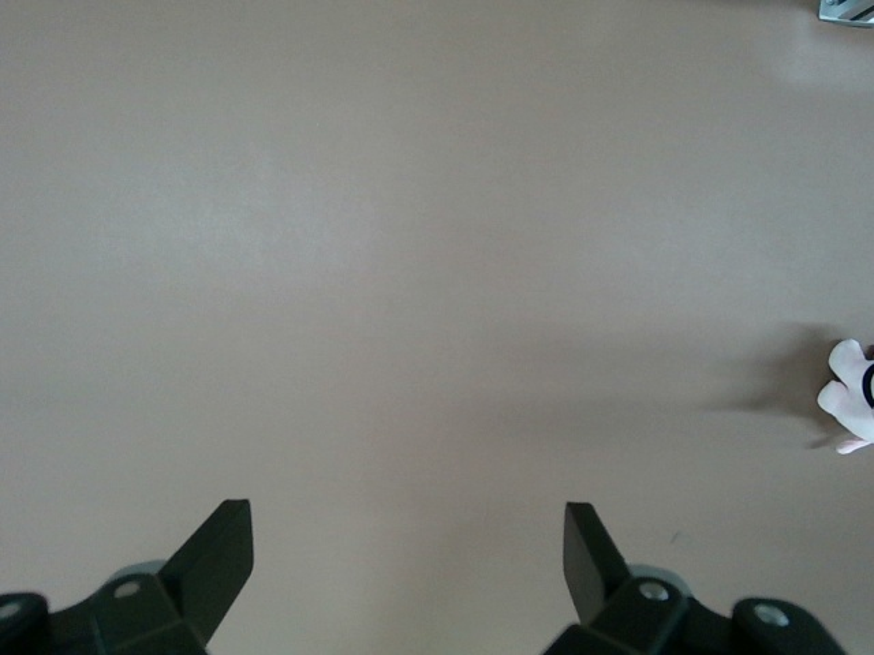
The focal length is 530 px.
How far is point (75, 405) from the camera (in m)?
0.634
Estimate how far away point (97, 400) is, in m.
0.634
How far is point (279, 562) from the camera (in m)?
0.669
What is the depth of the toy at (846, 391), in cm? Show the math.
Real size: about 13.9 cm
Edges: (846, 340), (846, 453)
Size in the image = 453 - 340 = 113 px
Distance from the camera = focal length * real size / size in the image = 530 * 13.9 / 113 = 65.2 cm
